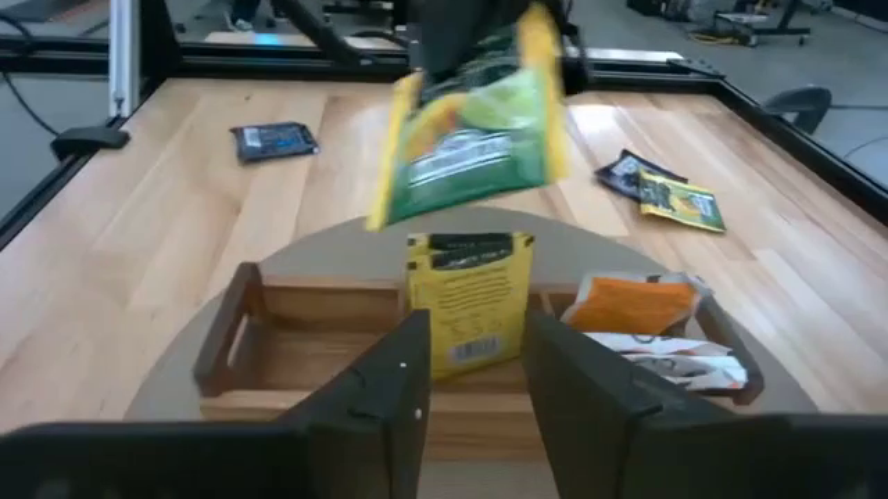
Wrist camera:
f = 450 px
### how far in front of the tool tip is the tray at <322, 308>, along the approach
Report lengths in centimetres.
about 12.9 centimetres

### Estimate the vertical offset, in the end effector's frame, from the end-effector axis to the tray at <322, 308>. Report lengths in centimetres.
down 6.3 centimetres

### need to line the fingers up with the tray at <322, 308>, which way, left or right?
left

